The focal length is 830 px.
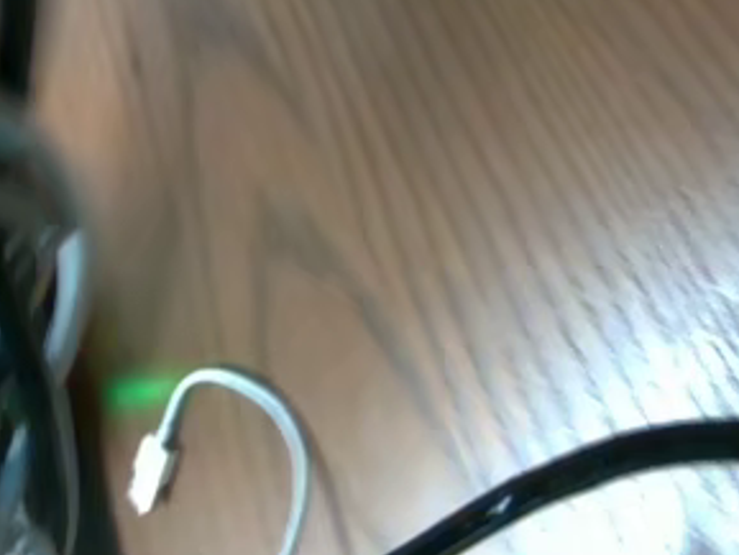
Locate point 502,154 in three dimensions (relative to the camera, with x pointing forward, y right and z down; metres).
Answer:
(0.171, 0.027, -0.025)

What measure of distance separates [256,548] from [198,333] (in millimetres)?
71

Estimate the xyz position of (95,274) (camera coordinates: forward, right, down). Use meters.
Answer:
(0.346, -0.115, -0.001)

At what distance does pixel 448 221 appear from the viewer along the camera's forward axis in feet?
0.60

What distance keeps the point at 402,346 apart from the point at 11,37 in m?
0.36

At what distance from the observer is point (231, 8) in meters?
0.26

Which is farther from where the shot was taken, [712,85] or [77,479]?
[77,479]

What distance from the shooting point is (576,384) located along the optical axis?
15.8 centimetres

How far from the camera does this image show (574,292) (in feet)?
0.52

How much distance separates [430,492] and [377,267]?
5.4 centimetres

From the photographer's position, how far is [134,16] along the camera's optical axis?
12.41 inches

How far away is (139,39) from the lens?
31.1 cm

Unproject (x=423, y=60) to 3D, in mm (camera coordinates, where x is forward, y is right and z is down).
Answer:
(189, 12, -50)

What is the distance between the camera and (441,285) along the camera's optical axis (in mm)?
186

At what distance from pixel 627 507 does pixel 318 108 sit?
0.13m

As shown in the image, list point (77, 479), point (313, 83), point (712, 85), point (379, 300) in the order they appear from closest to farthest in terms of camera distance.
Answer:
point (712, 85) → point (379, 300) → point (313, 83) → point (77, 479)

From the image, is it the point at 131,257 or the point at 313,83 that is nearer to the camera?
the point at 313,83

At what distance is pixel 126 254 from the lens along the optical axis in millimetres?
322

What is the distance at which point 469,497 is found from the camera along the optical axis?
0.591 ft

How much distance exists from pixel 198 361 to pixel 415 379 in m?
0.11

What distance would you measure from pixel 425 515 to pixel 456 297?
0.05 meters

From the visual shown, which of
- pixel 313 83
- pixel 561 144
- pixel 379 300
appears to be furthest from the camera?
pixel 313 83
